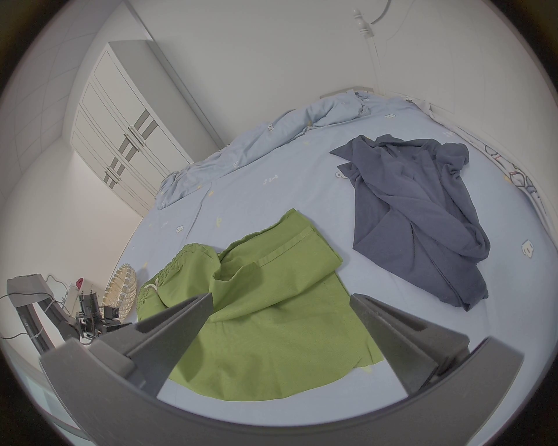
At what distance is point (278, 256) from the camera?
25.9 cm

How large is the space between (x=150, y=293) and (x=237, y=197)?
1.201 ft

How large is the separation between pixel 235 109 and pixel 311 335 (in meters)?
1.732

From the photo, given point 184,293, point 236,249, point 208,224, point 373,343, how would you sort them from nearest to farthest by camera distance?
1. point 373,343
2. point 184,293
3. point 236,249
4. point 208,224

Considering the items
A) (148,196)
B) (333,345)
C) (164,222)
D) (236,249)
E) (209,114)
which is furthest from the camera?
(148,196)

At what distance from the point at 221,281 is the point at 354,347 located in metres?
0.194

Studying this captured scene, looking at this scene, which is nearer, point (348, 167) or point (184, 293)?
point (184, 293)

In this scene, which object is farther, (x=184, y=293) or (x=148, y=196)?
(x=148, y=196)

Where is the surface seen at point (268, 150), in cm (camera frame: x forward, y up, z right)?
(60.7, 30.8, -4.2)

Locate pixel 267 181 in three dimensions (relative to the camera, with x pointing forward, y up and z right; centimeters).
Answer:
(45.7, 12.7, -3.4)

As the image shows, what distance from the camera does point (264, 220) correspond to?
352 millimetres

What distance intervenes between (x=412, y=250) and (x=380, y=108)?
68.5 centimetres

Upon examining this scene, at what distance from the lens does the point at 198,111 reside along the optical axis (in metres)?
1.232

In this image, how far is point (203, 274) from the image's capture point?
0.266 m

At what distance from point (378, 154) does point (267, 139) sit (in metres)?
0.467

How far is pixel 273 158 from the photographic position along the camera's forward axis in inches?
21.81

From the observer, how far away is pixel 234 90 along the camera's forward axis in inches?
43.27

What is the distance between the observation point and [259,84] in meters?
1.067

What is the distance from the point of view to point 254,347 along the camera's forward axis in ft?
0.582

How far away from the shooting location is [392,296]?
6.14 inches

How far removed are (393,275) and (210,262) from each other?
12.55 inches

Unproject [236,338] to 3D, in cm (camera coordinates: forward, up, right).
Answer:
(19.7, -18.2, -6.7)
